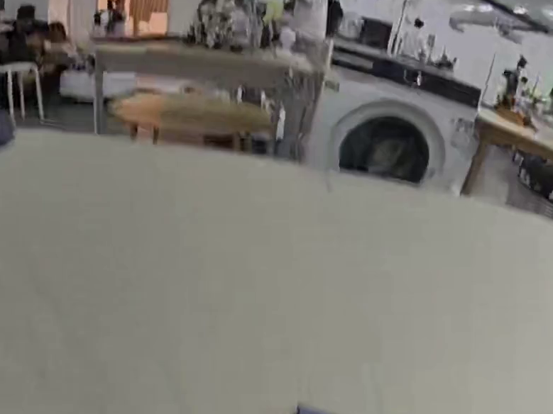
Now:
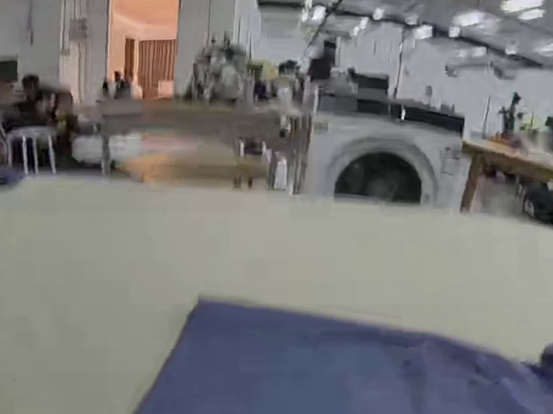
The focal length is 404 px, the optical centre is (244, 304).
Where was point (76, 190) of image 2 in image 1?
[71, 152]
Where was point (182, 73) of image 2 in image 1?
[181, 7]
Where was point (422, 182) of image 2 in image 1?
[430, 151]
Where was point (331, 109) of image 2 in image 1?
[343, 68]
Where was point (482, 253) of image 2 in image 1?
[490, 250]
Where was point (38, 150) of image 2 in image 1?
[25, 87]
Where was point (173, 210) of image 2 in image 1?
[179, 182]
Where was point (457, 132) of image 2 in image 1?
[471, 104]
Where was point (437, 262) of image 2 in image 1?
[449, 261]
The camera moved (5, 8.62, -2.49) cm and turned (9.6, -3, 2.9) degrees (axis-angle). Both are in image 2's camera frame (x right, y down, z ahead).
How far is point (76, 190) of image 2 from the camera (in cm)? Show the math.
In image 1: (71, 152)
Lens distortion: too large to triangulate
Depth by eye ≈ 83.0 cm
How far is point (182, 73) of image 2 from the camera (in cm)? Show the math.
In image 1: (181, 7)
Lens distortion: too large to triangulate
Depth by eye ≈ 546.1 cm
